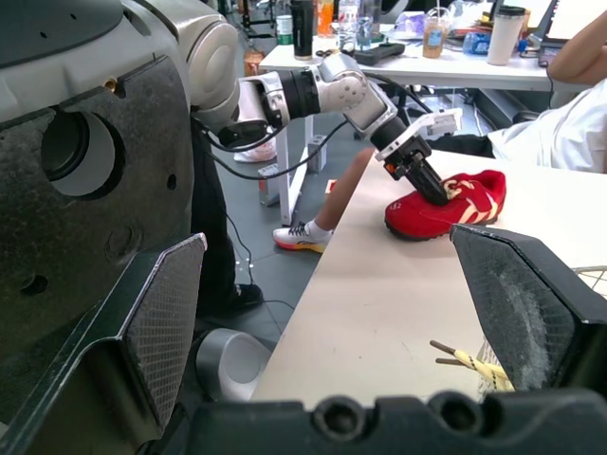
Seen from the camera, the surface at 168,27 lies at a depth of 268 mm.
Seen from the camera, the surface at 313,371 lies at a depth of 333 mm.
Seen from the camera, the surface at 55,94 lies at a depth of 164 mm.
